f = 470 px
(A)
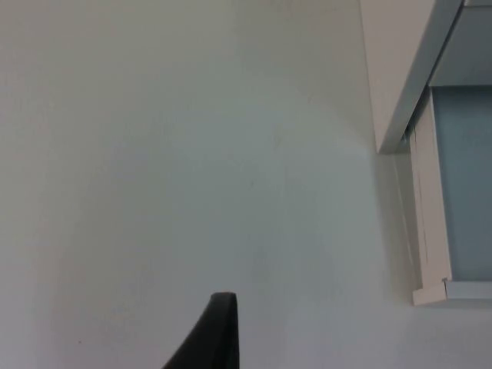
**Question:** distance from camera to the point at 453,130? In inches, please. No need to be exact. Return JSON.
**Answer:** {"estimate_in": 14}

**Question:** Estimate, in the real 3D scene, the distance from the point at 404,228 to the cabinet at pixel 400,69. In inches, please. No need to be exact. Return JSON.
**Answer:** {"estimate_in": 5}

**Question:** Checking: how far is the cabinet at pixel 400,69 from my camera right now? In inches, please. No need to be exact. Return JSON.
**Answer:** {"estimate_in": 14}

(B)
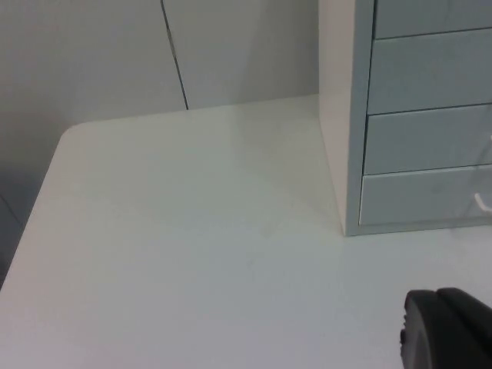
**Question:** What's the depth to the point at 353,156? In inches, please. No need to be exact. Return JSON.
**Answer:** {"estimate_in": 19}

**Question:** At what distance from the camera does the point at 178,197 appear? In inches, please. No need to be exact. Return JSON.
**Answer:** {"estimate_in": 25}

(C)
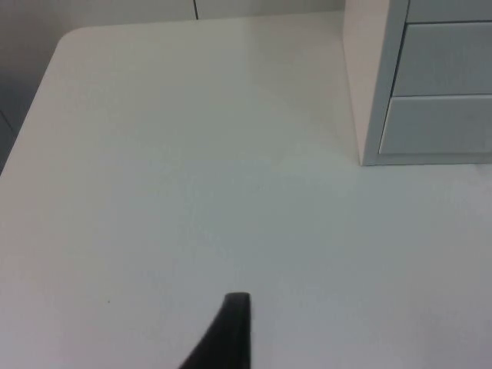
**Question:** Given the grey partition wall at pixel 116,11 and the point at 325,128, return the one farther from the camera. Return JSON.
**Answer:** {"estimate": "grey partition wall at pixel 116,11"}

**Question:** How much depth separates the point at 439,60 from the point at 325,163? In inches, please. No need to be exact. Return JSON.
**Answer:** {"estimate_in": 4}

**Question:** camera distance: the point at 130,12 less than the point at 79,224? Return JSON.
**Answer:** {"estimate": false}

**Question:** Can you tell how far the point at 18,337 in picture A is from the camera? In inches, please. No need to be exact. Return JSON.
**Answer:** {"estimate_in": 15}

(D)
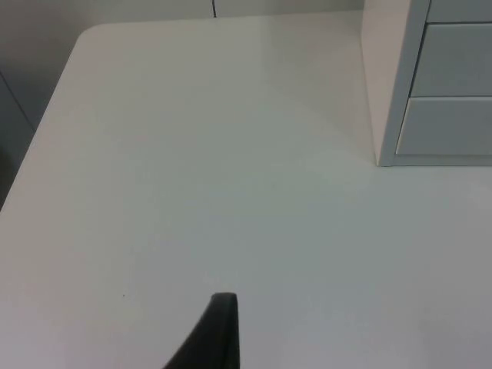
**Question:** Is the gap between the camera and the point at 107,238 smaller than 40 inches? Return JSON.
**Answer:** {"estimate": true}

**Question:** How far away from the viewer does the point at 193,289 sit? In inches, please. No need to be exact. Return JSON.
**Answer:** {"estimate_in": 17}

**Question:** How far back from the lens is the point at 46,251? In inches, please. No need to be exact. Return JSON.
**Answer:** {"estimate_in": 19}

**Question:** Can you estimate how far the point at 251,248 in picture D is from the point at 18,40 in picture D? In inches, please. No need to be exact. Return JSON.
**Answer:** {"estimate_in": 22}

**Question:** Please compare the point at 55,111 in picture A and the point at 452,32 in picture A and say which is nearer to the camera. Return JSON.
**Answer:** {"estimate": "point at 452,32 in picture A"}

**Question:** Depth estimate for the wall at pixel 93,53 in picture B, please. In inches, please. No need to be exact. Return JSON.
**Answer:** {"estimate_in": 29}

